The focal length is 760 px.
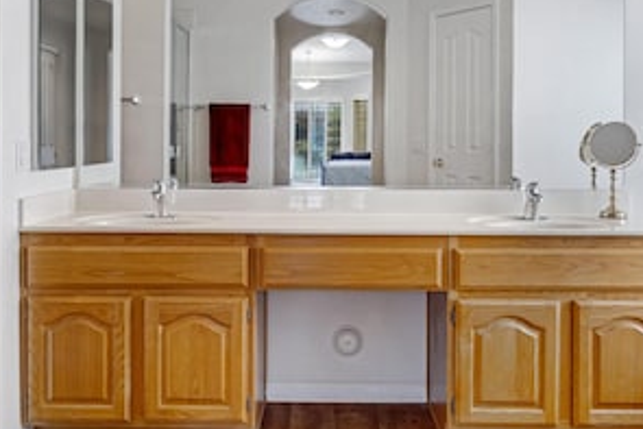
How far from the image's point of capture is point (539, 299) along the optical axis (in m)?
2.90

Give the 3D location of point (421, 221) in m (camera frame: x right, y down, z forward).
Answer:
(0.41, 0.02, 3.20)

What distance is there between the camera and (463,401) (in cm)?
293

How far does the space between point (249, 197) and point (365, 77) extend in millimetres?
738

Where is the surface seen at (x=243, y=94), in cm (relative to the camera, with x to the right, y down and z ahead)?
(-35, -54, 335)

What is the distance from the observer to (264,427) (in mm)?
3180

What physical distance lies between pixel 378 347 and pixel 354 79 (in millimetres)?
1202

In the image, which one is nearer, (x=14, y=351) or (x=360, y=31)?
(x=14, y=351)

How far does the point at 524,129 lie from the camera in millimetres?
3320

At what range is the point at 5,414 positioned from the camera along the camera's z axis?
2.72m

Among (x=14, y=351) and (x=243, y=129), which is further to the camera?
(x=243, y=129)

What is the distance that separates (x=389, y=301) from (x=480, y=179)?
68cm

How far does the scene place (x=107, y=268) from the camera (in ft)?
9.25

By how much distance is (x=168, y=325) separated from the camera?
9.35ft

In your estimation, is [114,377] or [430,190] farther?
[430,190]

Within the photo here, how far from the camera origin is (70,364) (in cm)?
284

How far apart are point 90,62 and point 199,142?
59 cm

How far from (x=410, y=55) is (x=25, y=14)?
5.28ft

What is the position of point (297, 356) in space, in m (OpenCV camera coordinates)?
(-0.11, 0.63, 3.49)

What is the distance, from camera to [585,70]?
10.9ft

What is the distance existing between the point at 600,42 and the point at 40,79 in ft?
7.75
